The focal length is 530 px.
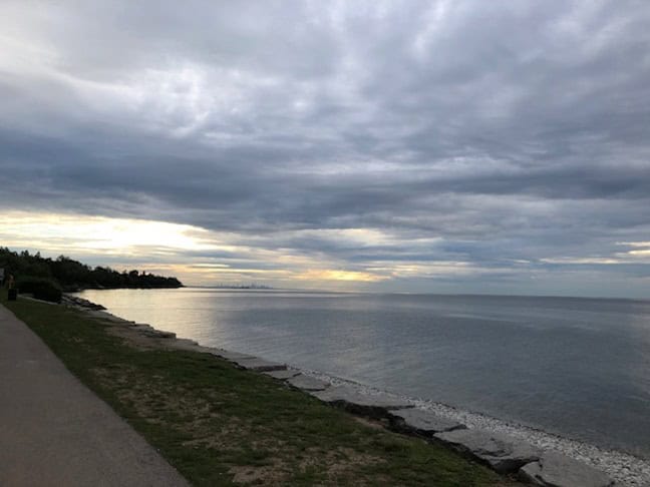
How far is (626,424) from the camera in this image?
15.0m

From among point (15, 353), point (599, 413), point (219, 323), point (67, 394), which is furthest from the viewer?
point (219, 323)

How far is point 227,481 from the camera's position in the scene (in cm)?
552

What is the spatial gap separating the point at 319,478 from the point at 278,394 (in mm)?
5225

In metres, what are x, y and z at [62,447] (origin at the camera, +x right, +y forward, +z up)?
(-3.05, 6.12, -2.37)

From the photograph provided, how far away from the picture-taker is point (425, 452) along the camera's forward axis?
24.2 feet

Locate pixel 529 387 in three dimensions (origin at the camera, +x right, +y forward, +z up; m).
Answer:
(7.89, 20.34, -5.56)

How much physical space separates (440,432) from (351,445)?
213 cm

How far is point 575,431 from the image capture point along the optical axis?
14.2 meters

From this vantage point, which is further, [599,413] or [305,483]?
[599,413]

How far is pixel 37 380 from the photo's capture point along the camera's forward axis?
33.4 feet

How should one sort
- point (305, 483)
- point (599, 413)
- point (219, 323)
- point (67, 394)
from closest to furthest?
point (305, 483), point (67, 394), point (599, 413), point (219, 323)

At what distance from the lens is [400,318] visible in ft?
209

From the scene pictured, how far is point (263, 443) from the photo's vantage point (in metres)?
7.10

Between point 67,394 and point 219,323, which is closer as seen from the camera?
point 67,394

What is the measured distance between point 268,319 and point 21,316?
33.6 meters

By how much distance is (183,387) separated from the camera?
10.9 metres

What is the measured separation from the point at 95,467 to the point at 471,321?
62.8m

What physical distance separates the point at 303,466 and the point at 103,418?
128 inches

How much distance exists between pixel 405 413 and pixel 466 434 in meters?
1.60

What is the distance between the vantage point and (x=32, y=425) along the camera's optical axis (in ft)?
23.0

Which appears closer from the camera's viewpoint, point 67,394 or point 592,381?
point 67,394

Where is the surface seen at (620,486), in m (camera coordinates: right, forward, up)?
(4.07, 7.25, -3.35)
